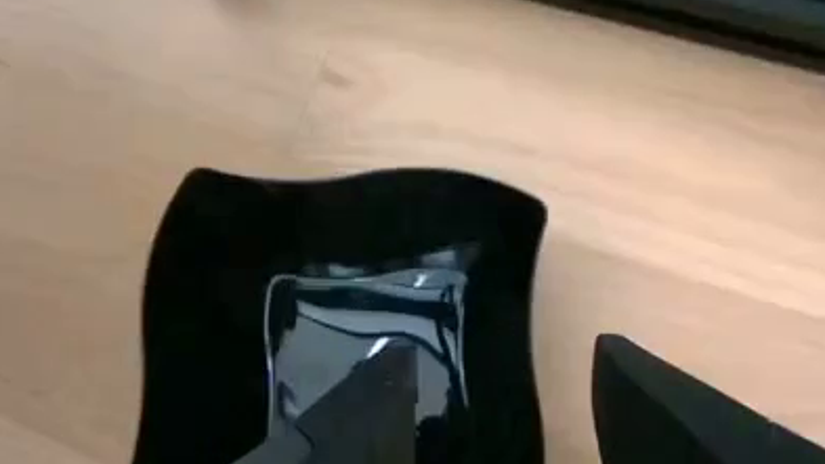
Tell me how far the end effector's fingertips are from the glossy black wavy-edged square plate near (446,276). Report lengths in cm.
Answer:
6.3 centimetres
